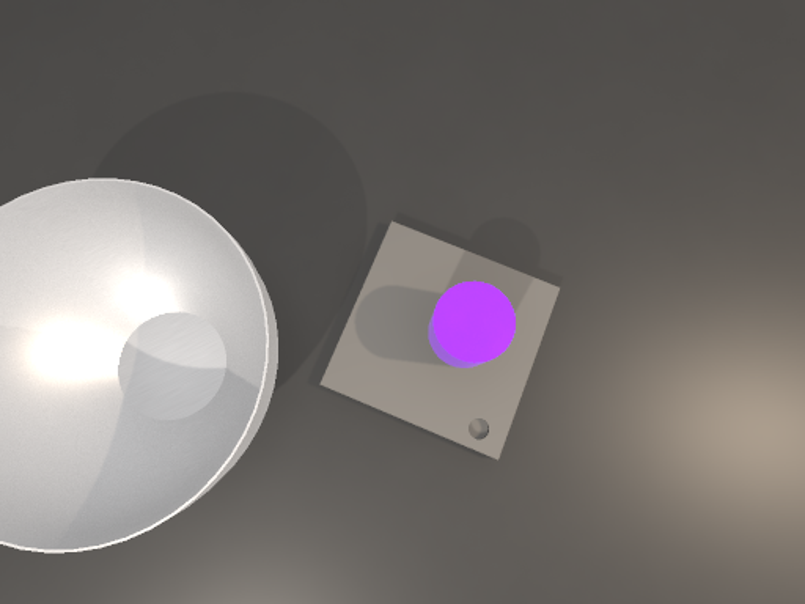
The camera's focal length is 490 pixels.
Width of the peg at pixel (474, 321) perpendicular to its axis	4.4 centimeters
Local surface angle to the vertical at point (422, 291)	90 degrees
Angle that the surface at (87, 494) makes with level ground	63 degrees
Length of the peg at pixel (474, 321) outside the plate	4.5 centimeters
